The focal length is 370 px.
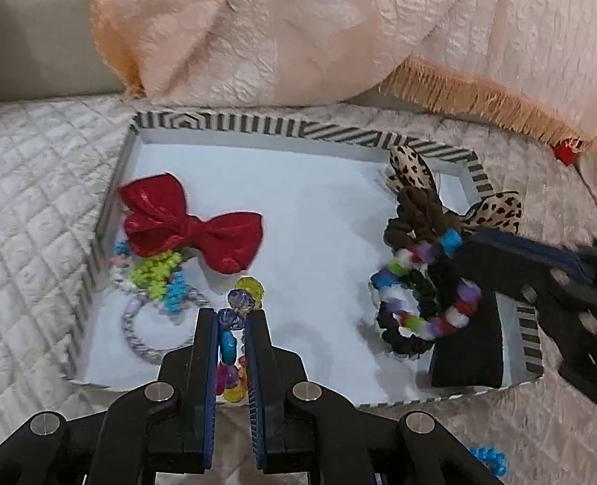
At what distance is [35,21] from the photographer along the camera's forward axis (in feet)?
0.90

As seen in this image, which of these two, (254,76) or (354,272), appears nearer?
(354,272)

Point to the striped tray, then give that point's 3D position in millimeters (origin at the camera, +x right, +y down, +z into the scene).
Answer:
(293,129), at (-2, -97, 309)

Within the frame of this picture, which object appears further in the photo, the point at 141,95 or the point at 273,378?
the point at 141,95

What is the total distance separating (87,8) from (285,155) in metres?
0.27

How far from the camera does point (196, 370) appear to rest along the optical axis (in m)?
0.09

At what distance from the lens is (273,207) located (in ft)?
0.96

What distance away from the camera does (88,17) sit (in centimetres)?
29.0

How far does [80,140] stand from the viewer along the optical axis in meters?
0.30

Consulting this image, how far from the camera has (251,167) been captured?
1.017 ft

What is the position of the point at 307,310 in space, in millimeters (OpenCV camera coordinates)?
(7, 46, 251)

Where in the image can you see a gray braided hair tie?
(153, 337)

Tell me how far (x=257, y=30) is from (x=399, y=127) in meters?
0.19

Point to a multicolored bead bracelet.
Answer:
(431, 298)

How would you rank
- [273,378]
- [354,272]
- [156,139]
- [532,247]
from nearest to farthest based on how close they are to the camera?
[273,378] < [532,247] < [354,272] < [156,139]

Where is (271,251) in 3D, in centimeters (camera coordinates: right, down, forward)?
(-2.0, 0.7, 26.9)

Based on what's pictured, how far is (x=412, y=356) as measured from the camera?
9.76 inches

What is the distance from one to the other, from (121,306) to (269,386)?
175mm

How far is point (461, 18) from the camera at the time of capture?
11.97 inches

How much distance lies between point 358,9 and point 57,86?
0.35 meters

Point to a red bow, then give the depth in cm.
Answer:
[192,229], 24.1 cm
